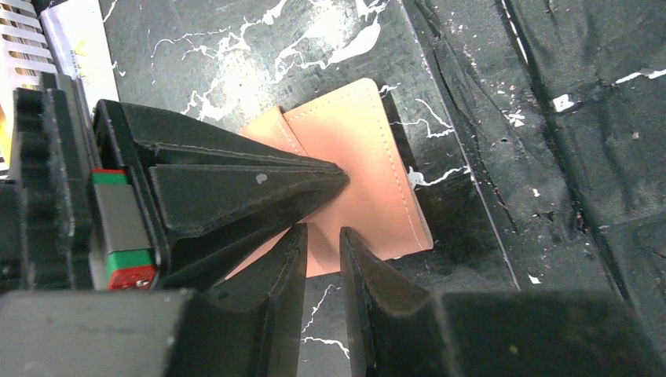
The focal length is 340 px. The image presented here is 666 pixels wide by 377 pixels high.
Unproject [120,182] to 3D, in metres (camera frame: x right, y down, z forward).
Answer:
(-0.049, -0.002, 0.080)

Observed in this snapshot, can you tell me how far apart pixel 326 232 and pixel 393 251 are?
0.103 feet

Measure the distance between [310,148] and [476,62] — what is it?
0.255 ft

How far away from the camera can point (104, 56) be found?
20.1 cm

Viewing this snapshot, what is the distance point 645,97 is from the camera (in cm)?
11.7

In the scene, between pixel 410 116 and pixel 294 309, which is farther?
pixel 410 116

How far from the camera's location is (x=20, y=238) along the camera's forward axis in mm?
79

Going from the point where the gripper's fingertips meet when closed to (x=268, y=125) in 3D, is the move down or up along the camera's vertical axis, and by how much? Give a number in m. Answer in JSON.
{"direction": "up", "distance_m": 0.048}

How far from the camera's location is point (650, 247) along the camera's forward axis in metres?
0.13

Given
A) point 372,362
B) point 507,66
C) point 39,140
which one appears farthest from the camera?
point 507,66

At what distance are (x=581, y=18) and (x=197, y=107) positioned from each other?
0.17 metres

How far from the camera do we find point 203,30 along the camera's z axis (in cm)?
17.3

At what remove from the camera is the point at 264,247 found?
0.527 feet

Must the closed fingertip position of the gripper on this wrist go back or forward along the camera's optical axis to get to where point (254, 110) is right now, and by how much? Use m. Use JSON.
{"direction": "forward", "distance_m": 0.022}

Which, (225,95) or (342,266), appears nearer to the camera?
(342,266)

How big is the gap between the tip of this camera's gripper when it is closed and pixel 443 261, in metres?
0.06

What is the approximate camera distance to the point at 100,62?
203 mm

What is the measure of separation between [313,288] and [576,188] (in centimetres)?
12.7

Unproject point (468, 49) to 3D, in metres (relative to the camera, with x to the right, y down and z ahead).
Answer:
(0.058, -0.059, 0.139)

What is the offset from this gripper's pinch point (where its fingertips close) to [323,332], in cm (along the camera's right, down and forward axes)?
(0.1, 5.8, 3.3)

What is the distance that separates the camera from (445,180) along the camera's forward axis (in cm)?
14.4

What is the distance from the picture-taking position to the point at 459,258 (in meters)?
0.15

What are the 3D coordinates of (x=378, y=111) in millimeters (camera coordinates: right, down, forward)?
(21, -33, 141)

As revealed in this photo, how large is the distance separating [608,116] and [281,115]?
0.13 meters

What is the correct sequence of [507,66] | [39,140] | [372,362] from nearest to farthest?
1. [372,362]
2. [39,140]
3. [507,66]

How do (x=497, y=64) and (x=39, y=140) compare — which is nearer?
(x=39, y=140)
